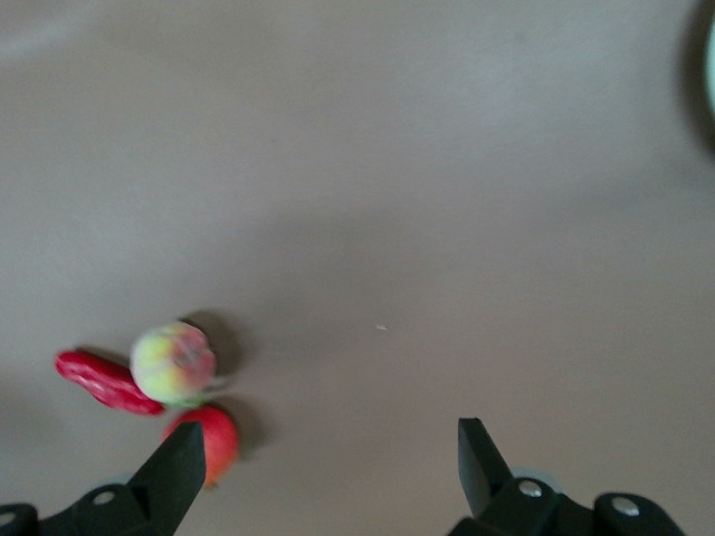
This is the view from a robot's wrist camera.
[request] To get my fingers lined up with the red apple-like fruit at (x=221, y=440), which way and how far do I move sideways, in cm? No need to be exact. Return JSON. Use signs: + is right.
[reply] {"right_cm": -13}
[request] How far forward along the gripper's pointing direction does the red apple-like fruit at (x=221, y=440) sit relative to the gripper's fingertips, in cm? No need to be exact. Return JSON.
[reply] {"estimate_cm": 27}
